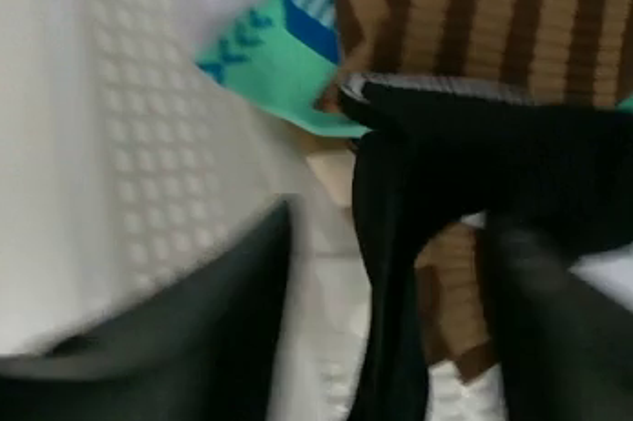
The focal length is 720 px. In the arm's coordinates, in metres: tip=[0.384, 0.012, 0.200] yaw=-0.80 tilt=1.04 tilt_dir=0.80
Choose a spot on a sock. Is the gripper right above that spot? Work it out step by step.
Sock: at (276, 55)
Where the gripper would land: (403, 220)
Error right in the image ≈ -0.052 m
Error up in the image ≈ 0.066 m
Image right, in the arm's axes = (cos(yaw), sin(yaw)) = (cos(-0.80), sin(-0.80)) = (0.697, -0.717)
Image up, in the arm's axes = (-sin(yaw), cos(yaw)) = (0.717, 0.697)
Move = error right · image right + error up · image up = -0.052 · (0.697, -0.717) + 0.066 · (0.717, 0.697) = (0.011, 0.083) m
Goal = tip + move = (0.384, 0.012) + (0.011, 0.083) = (0.395, 0.095) m
Length of the move = √(0.011² + 0.083²) = 0.084 m
Lined up (within 0.02 m)? 0.084 ≥ 0.02, so no
